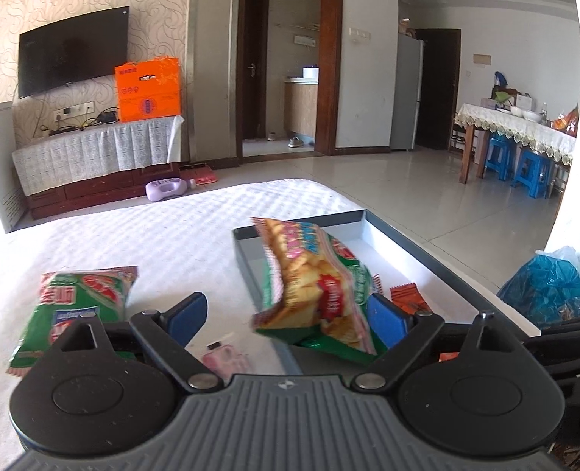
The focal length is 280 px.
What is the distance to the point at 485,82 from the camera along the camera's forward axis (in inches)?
104.15

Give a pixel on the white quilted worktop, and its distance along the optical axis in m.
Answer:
(155, 235), 0.339 m

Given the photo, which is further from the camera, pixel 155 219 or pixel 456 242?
pixel 456 242

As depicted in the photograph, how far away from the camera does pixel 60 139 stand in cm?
123.3

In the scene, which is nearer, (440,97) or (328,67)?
(328,67)

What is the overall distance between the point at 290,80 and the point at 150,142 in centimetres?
229.1

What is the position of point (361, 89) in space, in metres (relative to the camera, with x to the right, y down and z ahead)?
(0.723, -1.460, 2.489)

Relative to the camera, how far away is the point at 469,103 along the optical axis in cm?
297.5

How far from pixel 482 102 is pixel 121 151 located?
12.866 feet

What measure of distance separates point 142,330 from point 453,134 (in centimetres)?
428.5

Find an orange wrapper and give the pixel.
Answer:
(407, 296)

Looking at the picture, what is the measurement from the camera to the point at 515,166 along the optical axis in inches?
96.29

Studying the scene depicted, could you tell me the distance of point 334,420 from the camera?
0.051m

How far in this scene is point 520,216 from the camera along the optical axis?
1634mm

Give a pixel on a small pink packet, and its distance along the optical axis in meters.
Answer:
(223, 358), 0.186 meters

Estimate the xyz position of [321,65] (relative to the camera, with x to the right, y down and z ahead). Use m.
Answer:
(0.318, -1.655, 2.369)

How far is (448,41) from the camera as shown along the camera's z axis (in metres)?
2.828

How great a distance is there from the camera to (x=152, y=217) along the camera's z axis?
385 millimetres

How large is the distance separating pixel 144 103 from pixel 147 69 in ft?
0.737

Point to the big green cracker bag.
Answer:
(314, 285)

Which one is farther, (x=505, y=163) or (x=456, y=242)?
(x=505, y=163)
